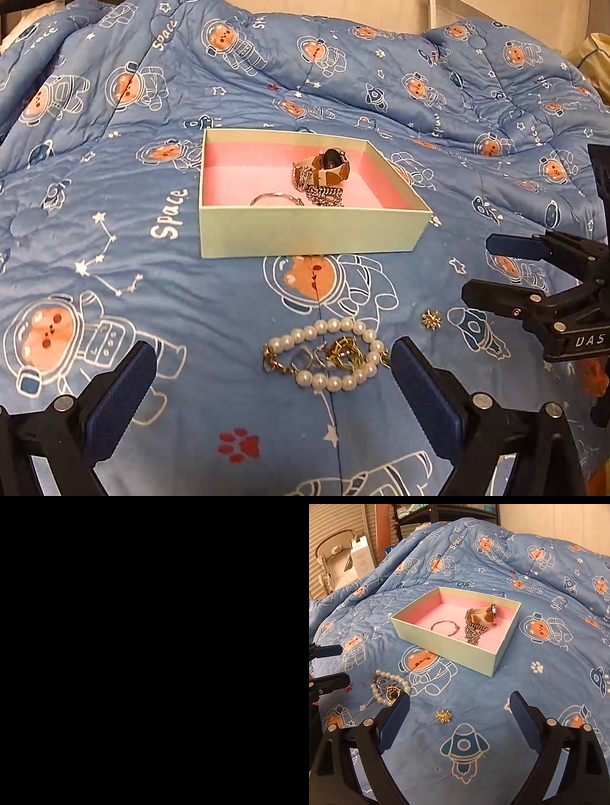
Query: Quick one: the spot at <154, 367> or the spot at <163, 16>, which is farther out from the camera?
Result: Given the spot at <163, 16> and the spot at <154, 367>, the farther one from the lens is the spot at <163, 16>.
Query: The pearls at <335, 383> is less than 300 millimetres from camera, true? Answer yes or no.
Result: yes
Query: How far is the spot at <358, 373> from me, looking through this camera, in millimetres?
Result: The estimated depth of the spot at <358, 373> from the camera is 166 millimetres.
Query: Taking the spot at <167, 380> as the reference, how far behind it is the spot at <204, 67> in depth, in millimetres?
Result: The camera's distance to the spot at <204, 67> is greater than its distance to the spot at <167, 380> by 286 millimetres.
